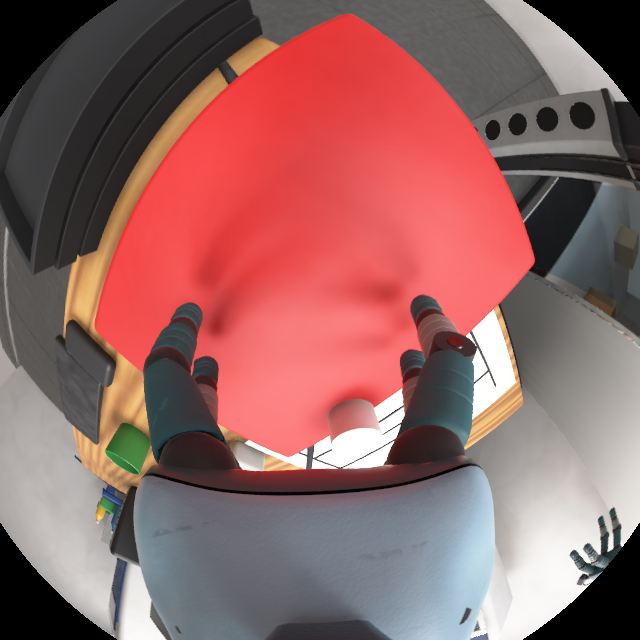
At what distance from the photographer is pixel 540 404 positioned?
1224 mm

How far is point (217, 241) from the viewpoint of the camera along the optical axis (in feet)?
0.399

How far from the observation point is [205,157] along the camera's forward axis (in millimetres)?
97

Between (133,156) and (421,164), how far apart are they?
0.279m

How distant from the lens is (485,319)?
0.270 metres

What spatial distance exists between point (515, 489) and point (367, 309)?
2.449m

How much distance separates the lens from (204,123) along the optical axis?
8.6 centimetres

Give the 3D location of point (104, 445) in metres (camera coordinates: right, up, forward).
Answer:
(-0.713, -0.415, 0.427)

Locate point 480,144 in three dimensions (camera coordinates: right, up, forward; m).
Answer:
(0.110, 0.121, 0.096)

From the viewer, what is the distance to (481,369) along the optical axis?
317mm

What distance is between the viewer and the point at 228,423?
0.196 m

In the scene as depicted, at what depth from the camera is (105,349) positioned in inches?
10.36

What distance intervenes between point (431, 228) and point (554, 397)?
1811mm

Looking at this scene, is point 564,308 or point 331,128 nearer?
point 331,128

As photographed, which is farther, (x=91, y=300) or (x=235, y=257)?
(x=91, y=300)

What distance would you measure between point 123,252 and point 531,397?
2783 millimetres

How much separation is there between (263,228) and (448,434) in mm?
127

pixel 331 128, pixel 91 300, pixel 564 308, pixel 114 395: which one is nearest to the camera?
pixel 331 128

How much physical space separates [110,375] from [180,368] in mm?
375

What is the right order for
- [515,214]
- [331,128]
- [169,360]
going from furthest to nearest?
[515,214] > [331,128] > [169,360]

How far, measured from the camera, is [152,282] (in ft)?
0.421

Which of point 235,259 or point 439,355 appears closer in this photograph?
point 439,355

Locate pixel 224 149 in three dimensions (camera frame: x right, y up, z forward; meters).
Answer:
(-0.054, 0.097, 0.096)
